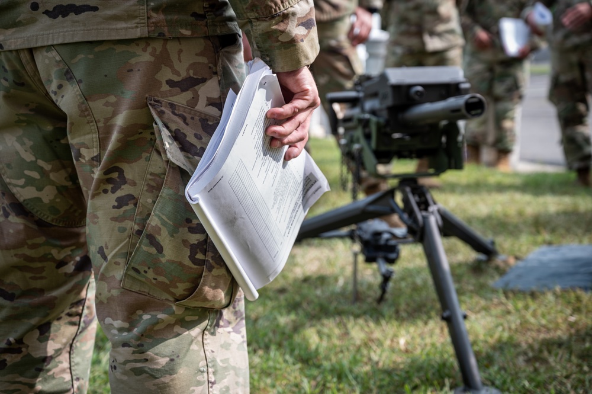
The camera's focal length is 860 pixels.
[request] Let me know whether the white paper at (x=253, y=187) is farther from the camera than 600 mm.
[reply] yes
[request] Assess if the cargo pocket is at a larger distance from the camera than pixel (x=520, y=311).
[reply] no
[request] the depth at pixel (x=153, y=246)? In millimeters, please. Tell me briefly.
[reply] 974 mm or so.
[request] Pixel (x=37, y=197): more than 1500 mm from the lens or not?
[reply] no
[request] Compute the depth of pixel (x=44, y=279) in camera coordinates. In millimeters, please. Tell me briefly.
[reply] 1054 mm, roughly.
